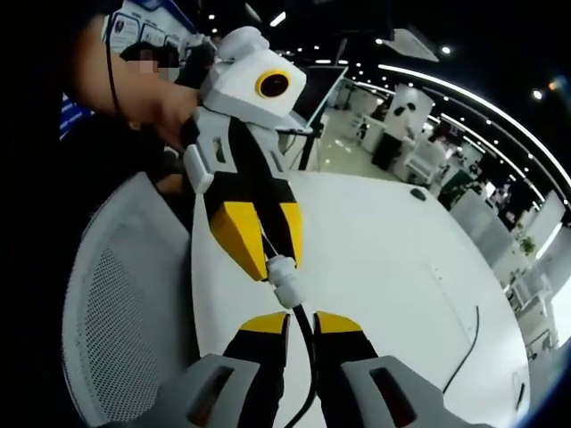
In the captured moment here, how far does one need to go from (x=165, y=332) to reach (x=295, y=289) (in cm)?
22.3

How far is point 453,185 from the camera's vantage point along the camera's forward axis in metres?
1.834

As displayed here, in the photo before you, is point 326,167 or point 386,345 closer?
point 386,345

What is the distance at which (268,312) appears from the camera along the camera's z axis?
269 mm

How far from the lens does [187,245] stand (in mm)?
320

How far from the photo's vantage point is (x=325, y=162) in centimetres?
274.9

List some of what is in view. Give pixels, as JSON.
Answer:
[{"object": "cable gland", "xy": [281, 279]}]

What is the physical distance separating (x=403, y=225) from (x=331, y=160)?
2507 mm

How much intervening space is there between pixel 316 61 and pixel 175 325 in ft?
19.862

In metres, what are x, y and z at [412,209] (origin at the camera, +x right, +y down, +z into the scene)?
(0.489, -0.048, 0.669)

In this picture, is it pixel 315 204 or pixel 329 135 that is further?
pixel 329 135

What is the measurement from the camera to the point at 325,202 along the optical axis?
0.527 meters

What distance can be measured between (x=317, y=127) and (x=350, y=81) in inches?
220.23

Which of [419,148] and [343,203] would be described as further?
[419,148]

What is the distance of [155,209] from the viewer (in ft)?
0.809

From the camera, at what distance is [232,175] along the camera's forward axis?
0.113 m

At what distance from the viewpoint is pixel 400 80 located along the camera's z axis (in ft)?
12.487

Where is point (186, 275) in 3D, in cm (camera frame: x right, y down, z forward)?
(-18.9, 9.4, 28.3)
